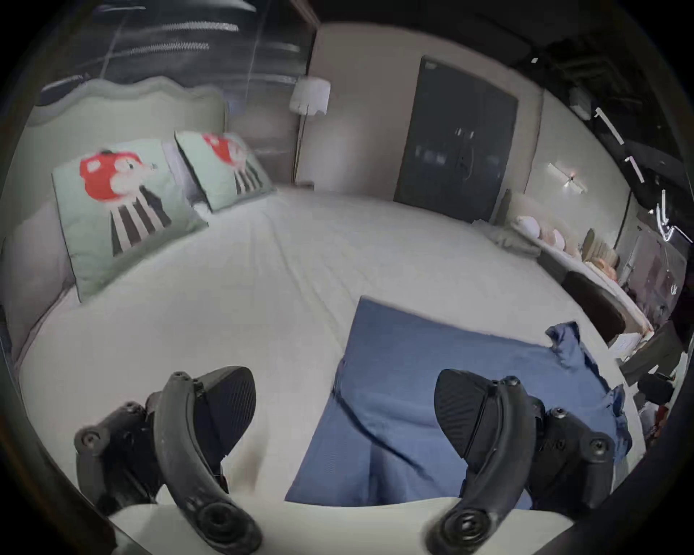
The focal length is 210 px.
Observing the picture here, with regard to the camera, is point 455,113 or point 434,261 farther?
point 455,113

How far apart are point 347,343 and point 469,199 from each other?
9.528 ft

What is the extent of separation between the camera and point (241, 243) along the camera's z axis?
0.46m

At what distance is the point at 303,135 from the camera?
2199mm

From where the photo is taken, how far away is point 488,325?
33.4cm

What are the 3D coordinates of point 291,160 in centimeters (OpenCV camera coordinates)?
(-67.0, -139.6, 215.6)

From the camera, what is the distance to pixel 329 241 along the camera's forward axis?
0.53m

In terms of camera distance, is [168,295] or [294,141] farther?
[294,141]

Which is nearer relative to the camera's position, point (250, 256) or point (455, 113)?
point (250, 256)

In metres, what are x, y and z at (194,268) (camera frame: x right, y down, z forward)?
(-0.317, -0.018, 0.348)

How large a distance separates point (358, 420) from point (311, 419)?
0.05 meters

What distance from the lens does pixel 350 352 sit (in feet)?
0.84

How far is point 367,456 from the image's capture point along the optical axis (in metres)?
0.15

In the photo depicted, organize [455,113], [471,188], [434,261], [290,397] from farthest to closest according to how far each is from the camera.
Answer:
[471,188], [455,113], [434,261], [290,397]

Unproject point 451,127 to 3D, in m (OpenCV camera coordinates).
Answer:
(1.300, -1.874, 1.909)

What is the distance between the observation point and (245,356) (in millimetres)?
224

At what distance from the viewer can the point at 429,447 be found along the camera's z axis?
6.14 inches

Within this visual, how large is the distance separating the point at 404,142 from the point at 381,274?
2.45 m

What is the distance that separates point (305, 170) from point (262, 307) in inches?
103.88

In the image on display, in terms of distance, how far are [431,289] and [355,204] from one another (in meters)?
0.65

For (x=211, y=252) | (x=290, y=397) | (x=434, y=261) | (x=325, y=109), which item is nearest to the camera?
(x=290, y=397)

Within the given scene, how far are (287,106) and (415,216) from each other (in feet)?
6.67

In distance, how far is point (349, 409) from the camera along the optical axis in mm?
192
